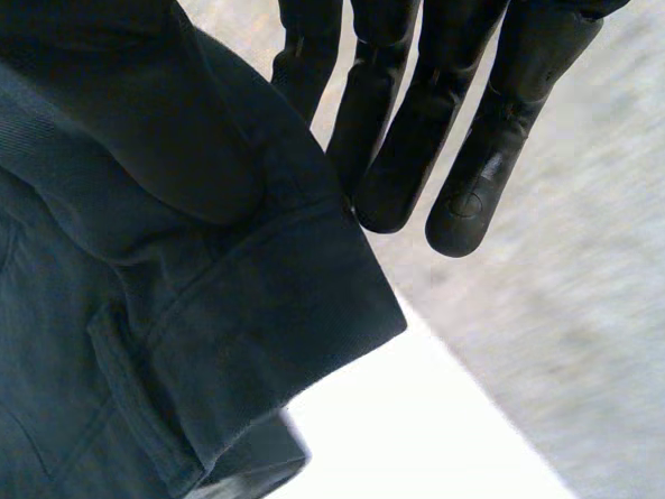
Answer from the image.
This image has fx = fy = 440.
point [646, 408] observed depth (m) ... 0.58
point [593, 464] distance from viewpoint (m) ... 0.62
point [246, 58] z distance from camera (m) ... 0.79
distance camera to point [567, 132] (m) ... 0.58
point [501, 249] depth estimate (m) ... 0.63
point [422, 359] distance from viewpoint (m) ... 0.63
